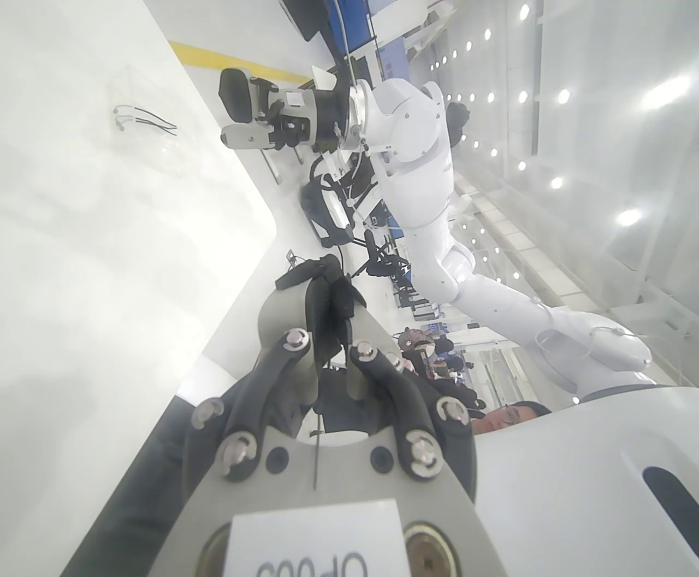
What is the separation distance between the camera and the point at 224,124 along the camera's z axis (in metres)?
1.578

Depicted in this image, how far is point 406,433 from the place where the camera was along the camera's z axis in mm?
64

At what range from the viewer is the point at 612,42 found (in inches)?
123.31

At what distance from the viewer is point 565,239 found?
4.421 metres

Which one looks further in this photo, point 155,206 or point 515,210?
point 515,210

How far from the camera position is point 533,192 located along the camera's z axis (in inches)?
188.19

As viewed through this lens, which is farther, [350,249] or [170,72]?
[350,249]

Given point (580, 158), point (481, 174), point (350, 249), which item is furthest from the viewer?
point (481, 174)

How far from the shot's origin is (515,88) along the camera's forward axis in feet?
14.805

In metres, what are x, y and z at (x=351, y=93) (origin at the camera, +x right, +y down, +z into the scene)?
(0.018, -0.226, 0.286)

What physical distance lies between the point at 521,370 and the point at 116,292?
560.8cm

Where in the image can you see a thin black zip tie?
(316, 453)

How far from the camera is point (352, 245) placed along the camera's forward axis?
11.174ft

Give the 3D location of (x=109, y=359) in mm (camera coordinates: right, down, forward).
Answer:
(-230, 74, 246)

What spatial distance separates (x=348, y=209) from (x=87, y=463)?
2.393 m

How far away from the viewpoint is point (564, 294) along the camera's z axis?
167.76 inches

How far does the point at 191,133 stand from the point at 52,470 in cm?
46.6

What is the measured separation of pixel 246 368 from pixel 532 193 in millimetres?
6039
